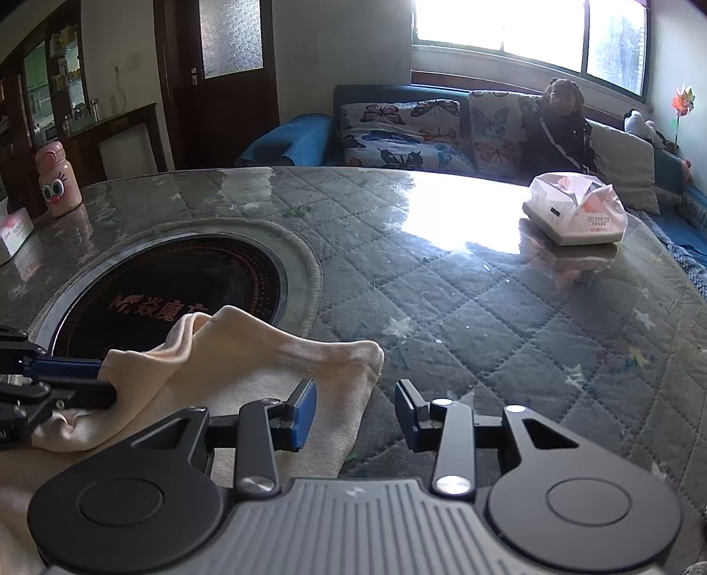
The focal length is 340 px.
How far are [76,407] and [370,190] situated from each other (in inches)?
15.05

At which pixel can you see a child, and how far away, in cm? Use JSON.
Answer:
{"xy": [562, 125], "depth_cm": 120.3}

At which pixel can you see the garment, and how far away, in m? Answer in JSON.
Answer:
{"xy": [274, 359], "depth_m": 0.172}

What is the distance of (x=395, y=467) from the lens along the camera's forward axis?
0.473 feet

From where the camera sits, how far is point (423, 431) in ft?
0.29

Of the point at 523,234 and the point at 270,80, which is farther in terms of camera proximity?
the point at 270,80

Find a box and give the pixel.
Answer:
[10,233]

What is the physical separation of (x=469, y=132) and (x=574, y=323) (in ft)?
5.11

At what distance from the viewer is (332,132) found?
158.1cm

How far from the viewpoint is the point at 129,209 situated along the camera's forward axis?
422mm

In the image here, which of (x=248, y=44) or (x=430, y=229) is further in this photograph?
(x=248, y=44)

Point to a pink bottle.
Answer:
[57, 181]

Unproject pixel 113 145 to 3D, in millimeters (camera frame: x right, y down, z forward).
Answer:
(-1680, -1025, 1743)

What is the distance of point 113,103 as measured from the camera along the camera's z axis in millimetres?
1723

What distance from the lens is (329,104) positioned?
1685 millimetres

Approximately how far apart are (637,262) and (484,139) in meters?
1.40

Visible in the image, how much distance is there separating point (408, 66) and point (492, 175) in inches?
30.45

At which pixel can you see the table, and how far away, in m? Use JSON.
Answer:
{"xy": [490, 310], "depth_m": 0.233}

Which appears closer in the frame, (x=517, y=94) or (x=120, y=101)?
(x=517, y=94)

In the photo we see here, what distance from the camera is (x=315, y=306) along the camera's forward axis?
0.790 feet

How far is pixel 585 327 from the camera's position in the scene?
0.21 meters

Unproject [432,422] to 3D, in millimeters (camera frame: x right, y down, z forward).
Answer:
(23, 39, 90)
